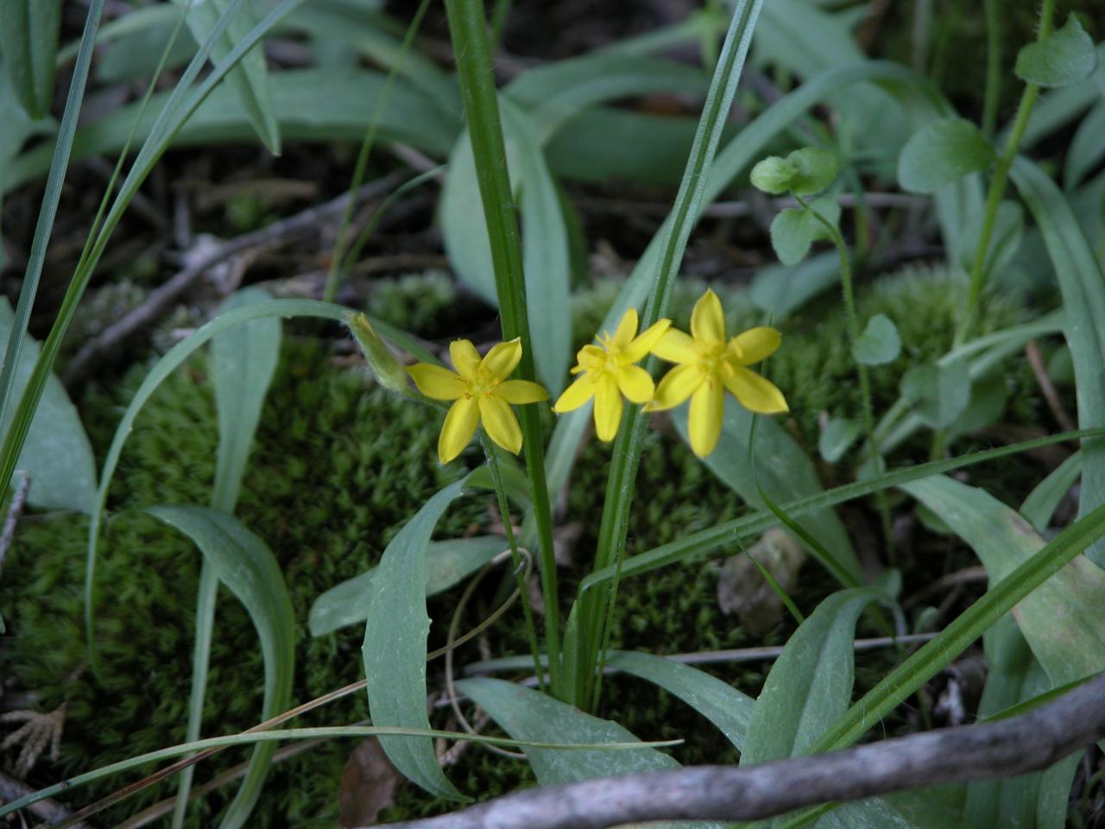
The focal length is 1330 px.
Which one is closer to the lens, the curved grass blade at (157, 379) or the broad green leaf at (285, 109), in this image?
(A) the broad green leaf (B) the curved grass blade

(B) the curved grass blade

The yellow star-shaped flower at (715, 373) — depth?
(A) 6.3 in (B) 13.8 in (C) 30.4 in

(A) 6.3 in

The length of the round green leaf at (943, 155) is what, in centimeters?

1.4 cm

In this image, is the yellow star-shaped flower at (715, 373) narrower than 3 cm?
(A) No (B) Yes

(B) Yes

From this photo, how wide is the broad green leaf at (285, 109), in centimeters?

1.3 cm

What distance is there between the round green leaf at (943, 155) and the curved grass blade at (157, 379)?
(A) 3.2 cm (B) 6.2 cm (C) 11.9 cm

(C) 11.9 cm

